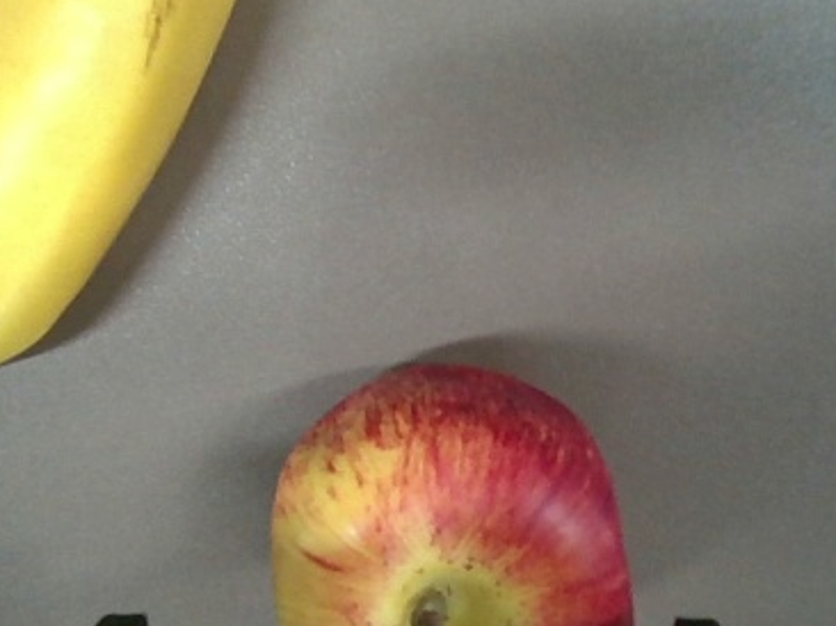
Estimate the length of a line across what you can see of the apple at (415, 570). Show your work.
Real span ≈ 5.9 cm
Edges: (276, 584), (623, 551)
Apparent span = √((623 − 276)² + (584 − 551)²) = 349 px
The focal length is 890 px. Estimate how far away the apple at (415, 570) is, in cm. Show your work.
Distance = focal length × real span ÷ apparent span = 890 × 5.9 ÷ 349 = 15.0 cm
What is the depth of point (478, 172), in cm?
19.5
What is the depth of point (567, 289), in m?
0.200
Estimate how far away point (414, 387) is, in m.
0.166
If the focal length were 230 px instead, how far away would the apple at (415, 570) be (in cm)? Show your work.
Distance = focal length × real span ÷ apparent span = 230 × 5.9 ÷ 349 = 3.9 cm
